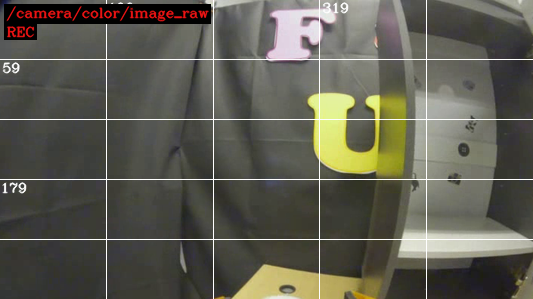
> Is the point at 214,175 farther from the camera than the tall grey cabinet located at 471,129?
Yes.
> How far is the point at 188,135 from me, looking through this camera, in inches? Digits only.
36.5
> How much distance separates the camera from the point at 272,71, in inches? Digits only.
35.2
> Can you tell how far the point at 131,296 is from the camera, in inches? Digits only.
23.2
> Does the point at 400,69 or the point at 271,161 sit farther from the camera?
point at 271,161
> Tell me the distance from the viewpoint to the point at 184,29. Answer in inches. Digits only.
36.2
